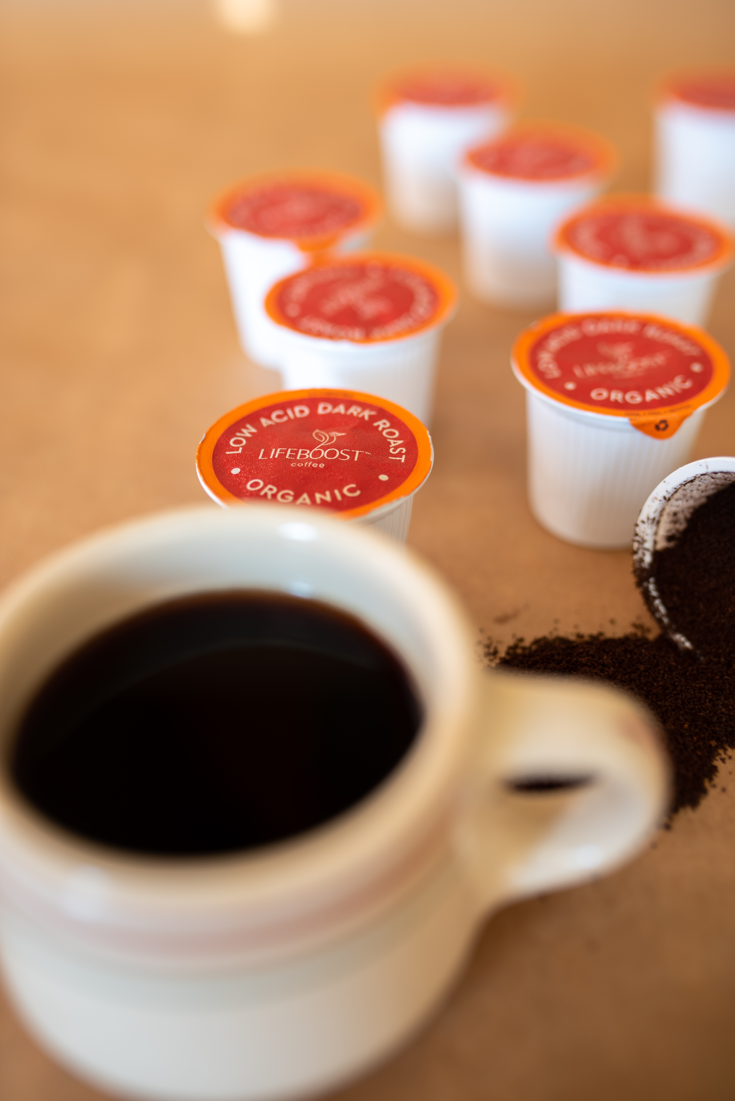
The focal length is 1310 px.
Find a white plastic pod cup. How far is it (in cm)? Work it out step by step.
Location: (320, 457)
Opposite edges: (199, 446), (430, 466)
Size in pixels = sqrt((430 - 199)^2 + (466 - 446)^2) = 232 px
Real size: about 5.4 cm
Depth = focal length * real size / size in pixels = 1310 * 5.4 / 232 = 30.5 cm
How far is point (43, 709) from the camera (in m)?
0.211
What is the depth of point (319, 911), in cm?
17.6
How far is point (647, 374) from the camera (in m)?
0.343
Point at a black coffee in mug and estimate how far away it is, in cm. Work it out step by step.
Location: (216, 726)
Opposite edges: (11, 762), (410, 689)
Size in pixels = sqrt((410 - 11)^2 + (762 - 689)^2) = 406 px
Real size: about 6.5 cm
Depth = focal length * real size / size in pixels = 1310 * 6.5 / 406 = 21.0 cm
